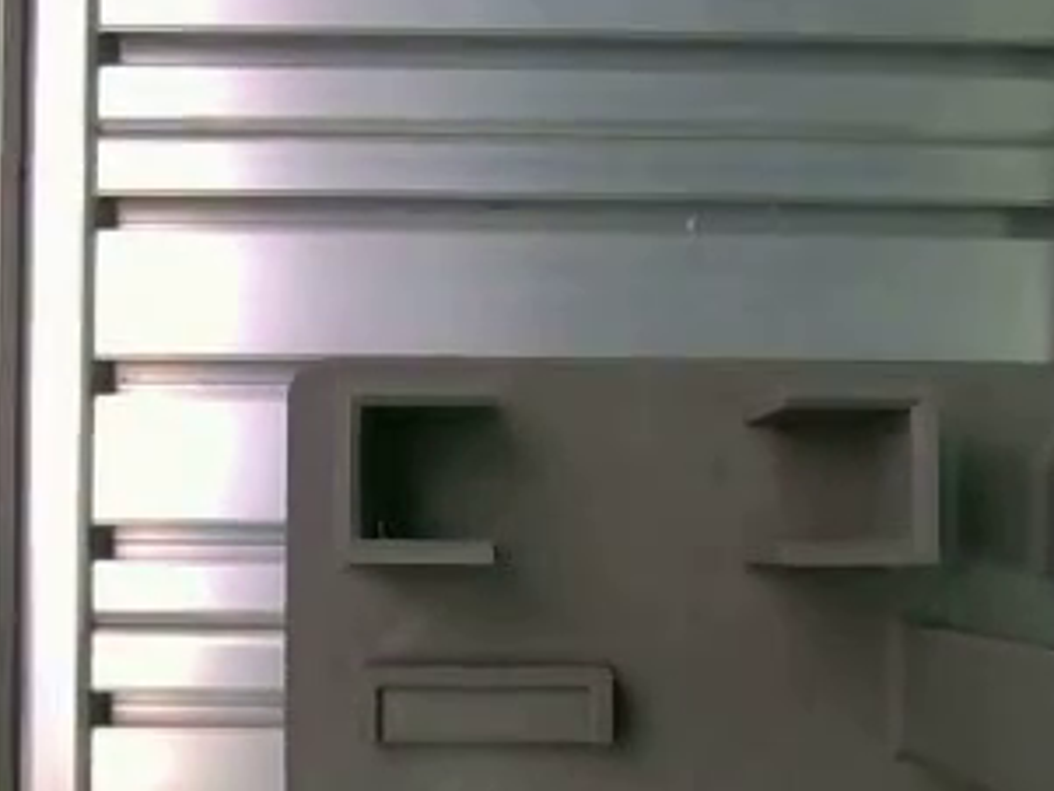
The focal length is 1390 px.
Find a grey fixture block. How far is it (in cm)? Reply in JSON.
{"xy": [418, 701], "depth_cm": 31.7}
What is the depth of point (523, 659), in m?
0.326
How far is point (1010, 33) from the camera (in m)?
0.338
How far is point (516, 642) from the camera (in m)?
0.327
